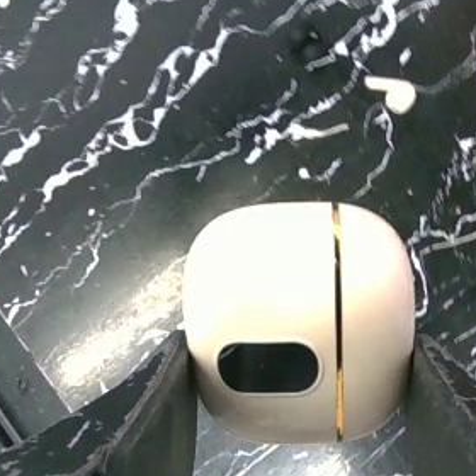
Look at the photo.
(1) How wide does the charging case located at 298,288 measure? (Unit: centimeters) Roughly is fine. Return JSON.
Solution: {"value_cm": 4}
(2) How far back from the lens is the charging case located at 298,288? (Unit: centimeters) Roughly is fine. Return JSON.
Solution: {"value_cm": 12}
